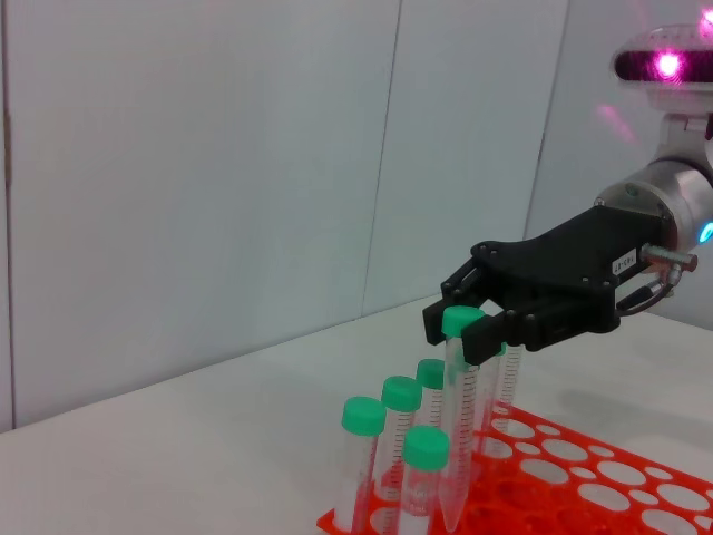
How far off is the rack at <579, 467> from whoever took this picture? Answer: Approx. 42.6 cm
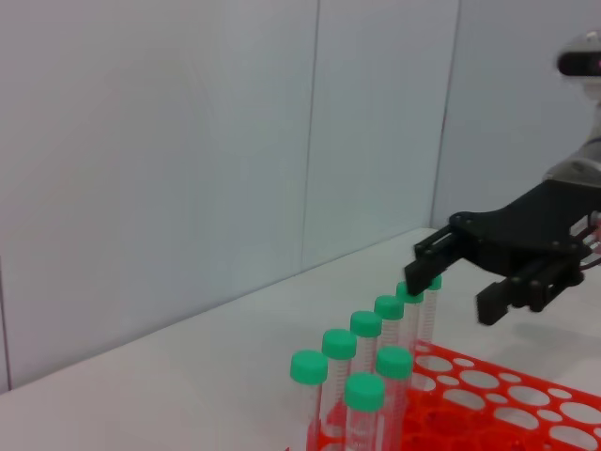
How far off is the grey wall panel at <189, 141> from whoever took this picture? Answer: Approx. 58.1 cm
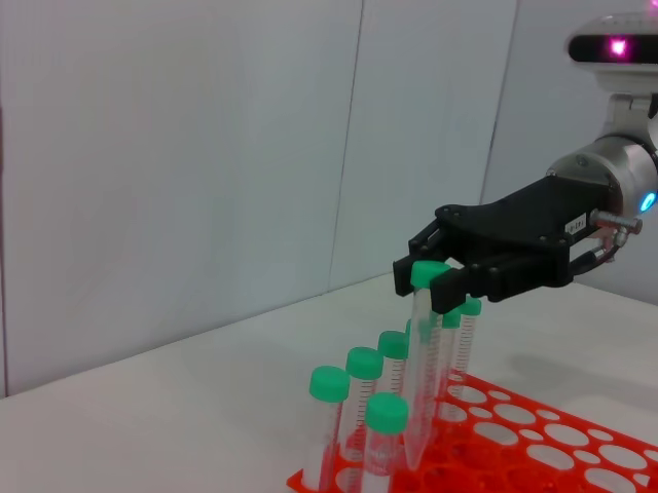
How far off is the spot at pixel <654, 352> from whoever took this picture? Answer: Approx. 72.5 cm
